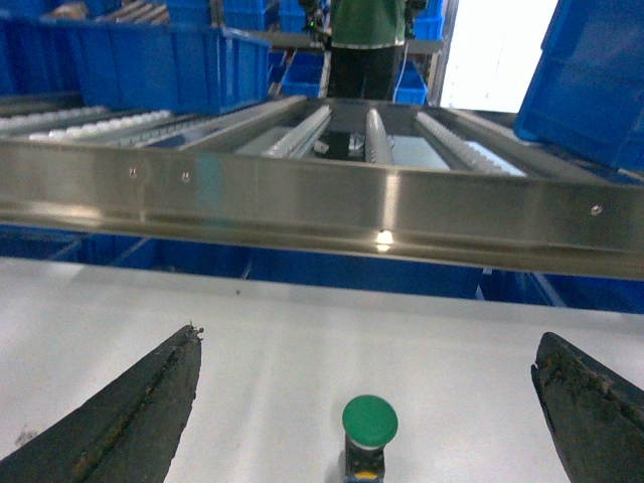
[INFO] est. distance pixel x=99, y=309 to the green button located at x=369, y=424 (cm): 36
[INFO] the green button located at x=369, y=424 z distance from camera (cm): 26
[INFO] pixel x=297, y=107 farther than pixel x=150, y=449 by (cm): 110
[INFO] pixel x=170, y=58 distance from lens (cm): 85
[INFO] straight-line distance pixel x=170, y=58 to pixel x=297, y=107 (cm): 41
